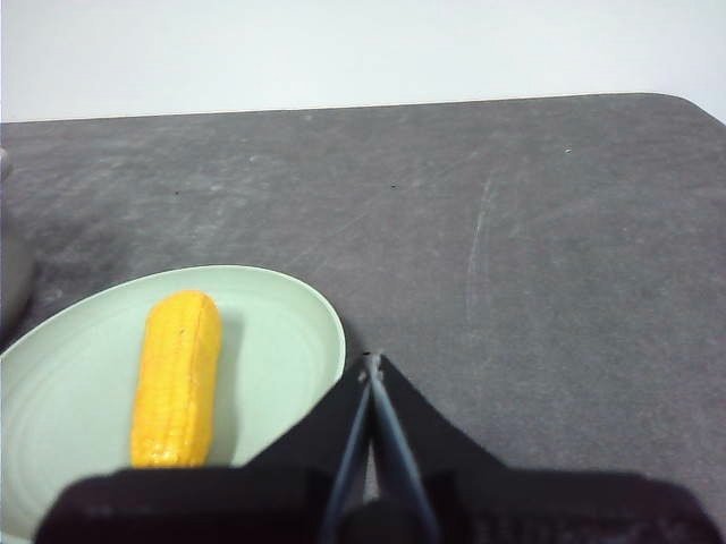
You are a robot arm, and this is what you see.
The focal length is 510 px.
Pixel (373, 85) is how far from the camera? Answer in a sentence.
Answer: Pixel (373, 85) appears at a camera distance of 75.4 centimeters.
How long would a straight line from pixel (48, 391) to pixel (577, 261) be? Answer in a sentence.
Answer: In the real scene, pixel (48, 391) and pixel (577, 261) are separated by 36.1 centimeters, point to point.
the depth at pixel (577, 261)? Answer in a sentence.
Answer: Relative to the camera, pixel (577, 261) sits at a depth of 38.4 centimeters.
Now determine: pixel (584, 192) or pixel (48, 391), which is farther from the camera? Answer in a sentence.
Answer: Of pixel (584, 192) and pixel (48, 391), the one sitting further away is pixel (584, 192).
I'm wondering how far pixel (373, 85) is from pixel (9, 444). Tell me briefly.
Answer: Straight-line distance, pixel (9, 444) to pixel (373, 85): 63.9 centimeters.
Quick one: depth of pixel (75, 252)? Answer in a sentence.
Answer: The camera sees pixel (75, 252) at a depth of 45.1 centimeters.
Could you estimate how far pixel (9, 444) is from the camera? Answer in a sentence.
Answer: The camera is separated from pixel (9, 444) by 26.5 centimeters.
